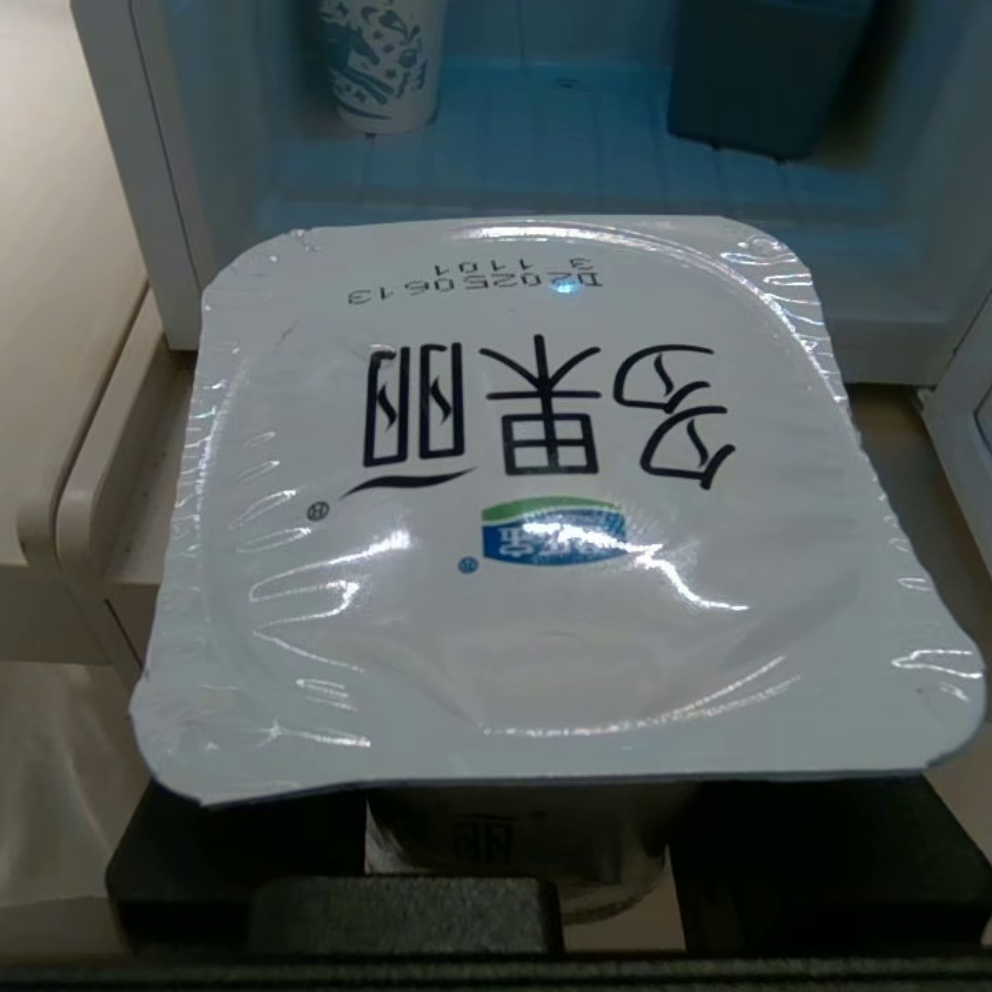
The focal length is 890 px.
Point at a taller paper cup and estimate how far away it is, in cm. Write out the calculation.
Position in the image: (389, 84)
Endpoints: (328, 66), (440, 66)
Apparent size = 440 - 328 = 112 px
True size ~ 5.6 cm
Distance = focal length * true size / apparent size = 890 * 5.6 / 112 = 44.5 cm
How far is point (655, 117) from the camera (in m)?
0.474
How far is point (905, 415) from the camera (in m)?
0.406
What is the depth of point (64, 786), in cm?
72.2
